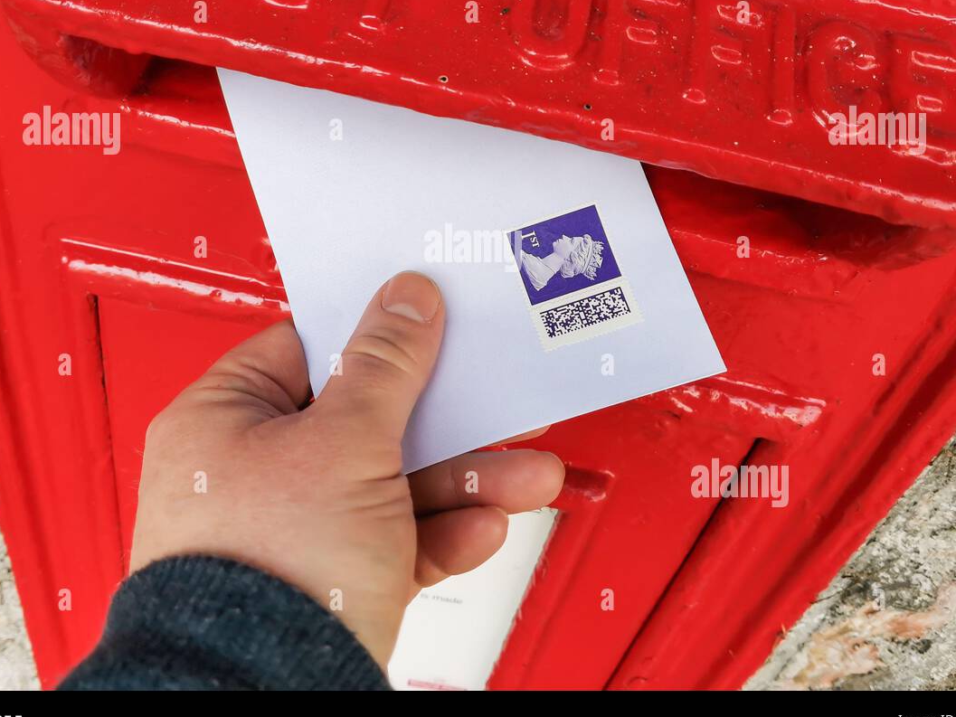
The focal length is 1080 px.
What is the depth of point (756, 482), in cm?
37.9
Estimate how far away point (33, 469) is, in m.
0.43
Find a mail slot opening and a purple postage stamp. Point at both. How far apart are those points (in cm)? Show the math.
Mail slot opening: pixel (679, 199), depth ≈ 32.1 cm
Purple postage stamp: pixel (572, 278), depth ≈ 31.7 cm
Offset across the image ≈ 4.0 cm
Depth offset = 32.1 - 31.7 = 0.4 cm
Straight-line distance = sqrt(offset across the image^2 + depth offset^2) = sqrt(4.0^2 + 0.4^2) = 4.0 cm
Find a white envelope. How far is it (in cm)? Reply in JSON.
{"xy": [477, 258], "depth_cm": 32.2}
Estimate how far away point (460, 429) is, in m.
0.33
